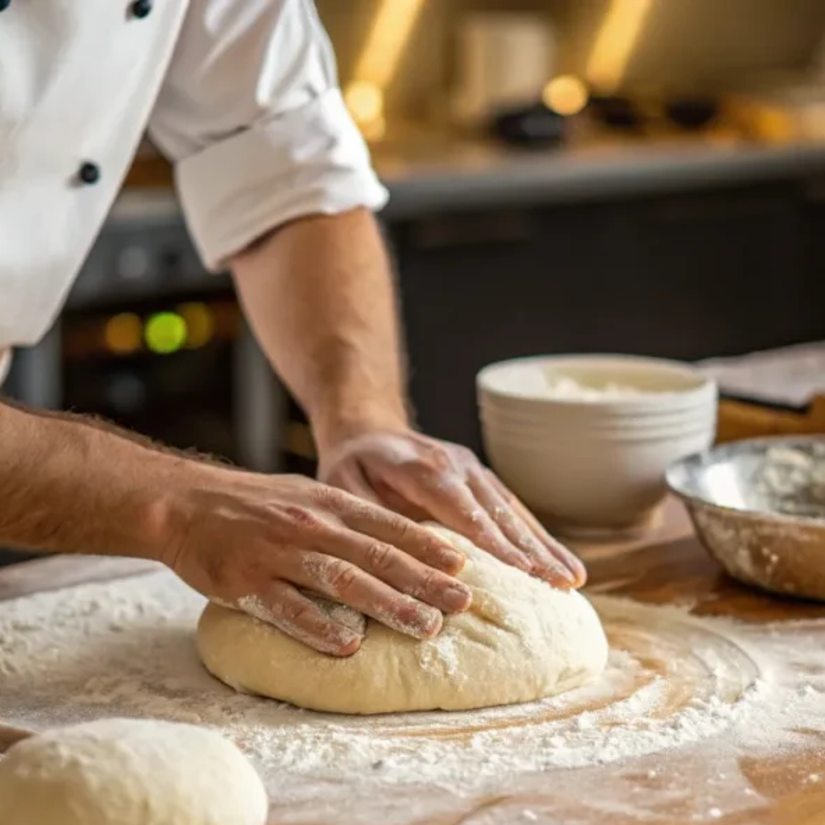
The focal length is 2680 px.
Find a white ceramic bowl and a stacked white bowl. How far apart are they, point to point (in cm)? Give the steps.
White ceramic bowl: pixel (592, 388), depth ≈ 198.8 cm
Stacked white bowl: pixel (592, 432), depth ≈ 186.9 cm
Offset in the image plane ≈ 3.7 cm
Depth offset = 198.8 − 186.9 = 11.9 cm
Total distance = √(offset in the image plane² + depth offset²) = √(3.7² + 11.9²) = 12.5 cm
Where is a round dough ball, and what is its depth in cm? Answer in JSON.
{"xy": [429, 669], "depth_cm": 157.5}
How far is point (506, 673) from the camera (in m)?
1.583
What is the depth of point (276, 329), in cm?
196.9
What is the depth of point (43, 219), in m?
1.881
